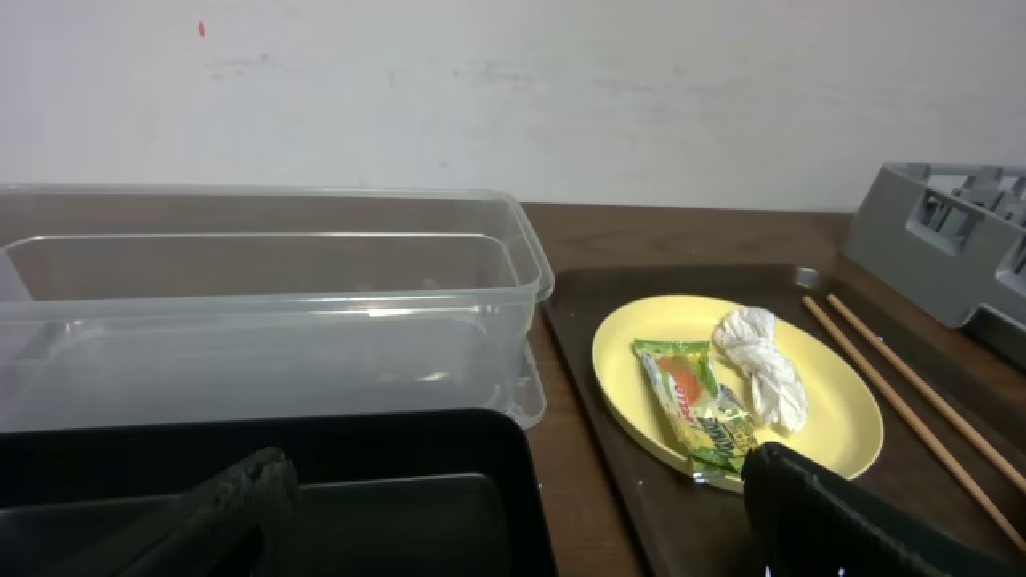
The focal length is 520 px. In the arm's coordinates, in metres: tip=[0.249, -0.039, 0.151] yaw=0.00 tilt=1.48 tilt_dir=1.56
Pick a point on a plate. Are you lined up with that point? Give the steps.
Plate: at (839, 439)
Where the gripper would land, going straight down: below the picture
Gap right in the picture ≈ 0.219 m
Gap up in the picture ≈ 0.161 m
Picture right, in the arm's axes = (cos(yaw), sin(yaw)) = (cos(0.00), sin(0.00)) = (1.000, 0.000)
Picture up, in the arm's axes = (-sin(yaw), cos(yaw)) = (0.000, 1.000)
Move = gap right * picture right + gap up * picture up = 0.219 * (1.000, 0.000) + 0.161 * (0.000, 1.000) = (0.219, 0.161) m
Target = tip + move = (0.249, -0.039) + (0.219, 0.161) = (0.468, 0.122) m
Distance to move = sqrt(0.219^2 + 0.161^2) = 0.272 m
Lined up (within 0.02 m)? 0.272 >= 0.02, so no
